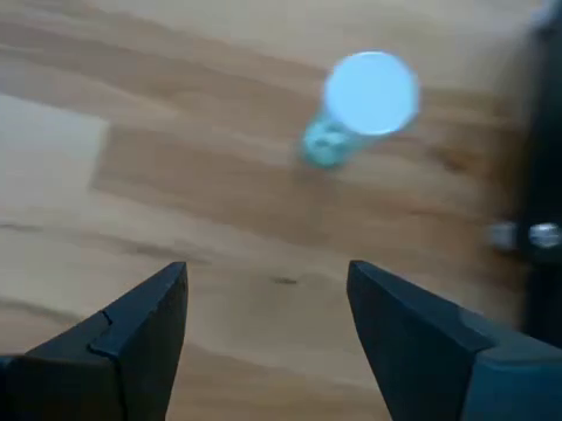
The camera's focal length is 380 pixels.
Tell me if the tool tip is pointed at the pale green bottle at [354, 108] with no more than 3 cm of miss.
A. Yes
B. No
B. No
Forward gap along the approach axis between gripper tips and the pale green bottle at [354, 108]?
A. 2.4 cm
B. 1.1 cm
A. 2.4 cm
